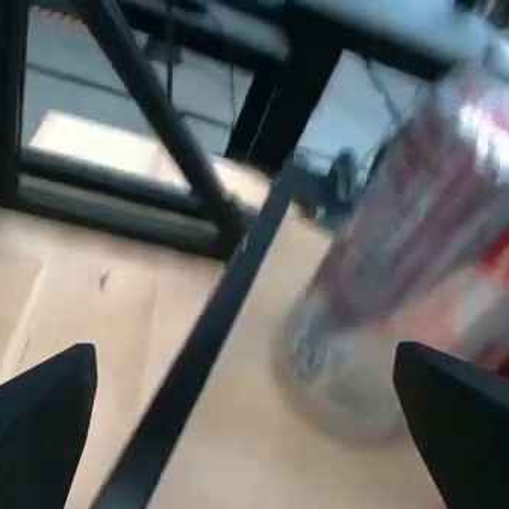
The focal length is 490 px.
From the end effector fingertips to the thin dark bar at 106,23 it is 28.3 centimetres.
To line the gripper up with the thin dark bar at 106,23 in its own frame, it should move 7.5 centimetres to the left and 9.7 centimetres up.
